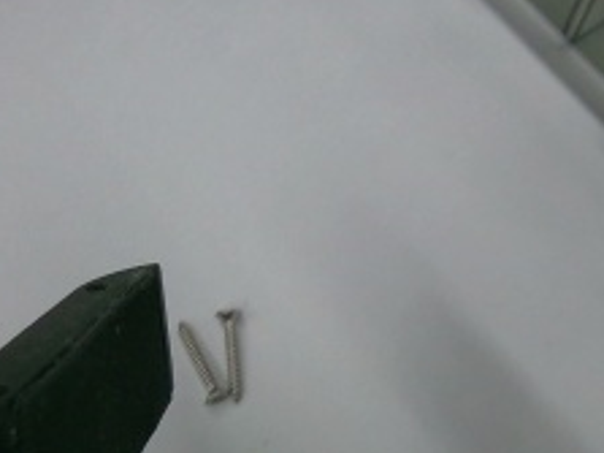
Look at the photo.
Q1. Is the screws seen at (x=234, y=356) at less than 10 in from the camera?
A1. yes

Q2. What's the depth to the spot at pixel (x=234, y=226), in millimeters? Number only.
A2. 175

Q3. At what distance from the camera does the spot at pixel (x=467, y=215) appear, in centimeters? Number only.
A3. 16.8

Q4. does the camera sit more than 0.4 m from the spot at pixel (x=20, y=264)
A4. no

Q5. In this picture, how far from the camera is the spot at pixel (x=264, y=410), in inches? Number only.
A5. 6.1

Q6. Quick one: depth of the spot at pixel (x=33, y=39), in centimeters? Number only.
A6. 20.7

